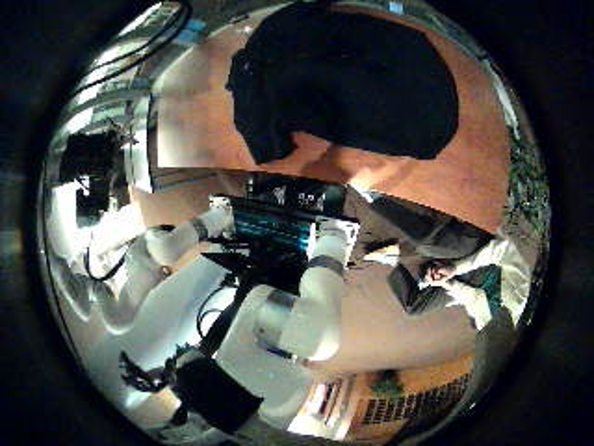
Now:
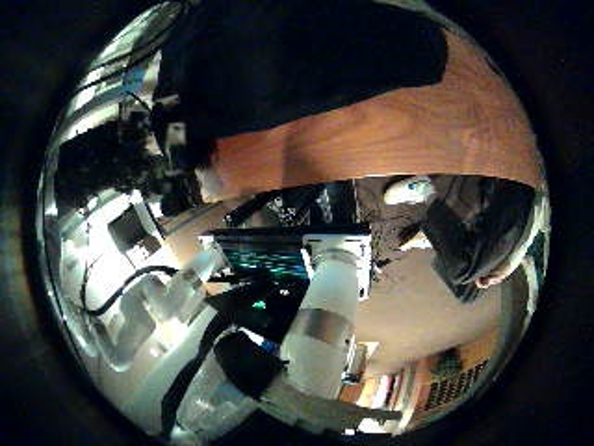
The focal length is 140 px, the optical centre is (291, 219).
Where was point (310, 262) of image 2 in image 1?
[315, 235]
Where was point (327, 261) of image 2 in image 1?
[327, 235]
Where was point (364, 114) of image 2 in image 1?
[382, 162]
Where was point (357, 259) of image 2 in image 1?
[348, 239]
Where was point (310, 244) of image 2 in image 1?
[320, 222]
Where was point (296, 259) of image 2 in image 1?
[303, 231]
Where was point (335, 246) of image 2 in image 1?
[337, 226]
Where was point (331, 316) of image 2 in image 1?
[336, 261]
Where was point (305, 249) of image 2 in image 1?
[314, 225]
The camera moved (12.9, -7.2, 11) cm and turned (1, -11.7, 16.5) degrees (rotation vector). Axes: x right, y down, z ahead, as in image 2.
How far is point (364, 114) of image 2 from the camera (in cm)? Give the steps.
In image 1: (382, 162)
Lens distortion: too large to triangulate
Estimated depth ≈ 10.7 cm
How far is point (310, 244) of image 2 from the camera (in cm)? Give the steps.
In image 1: (320, 222)
Lens distortion: small
With the camera's turn undone = (320, 222) rotated by (-1, 11.7, -16.5) degrees = (351, 211)
Disparity in x = 351 - 310 = 41 px
Pixels from centre = 351 - 291 = 60 px
Depth = (focal length * move right - pixels from centre * move ahead) / disparity = (140 * 12.9 - 60 * 11) / 41 = (1806 - 660) / 41 = 1146 / 41 = 28.0 cm
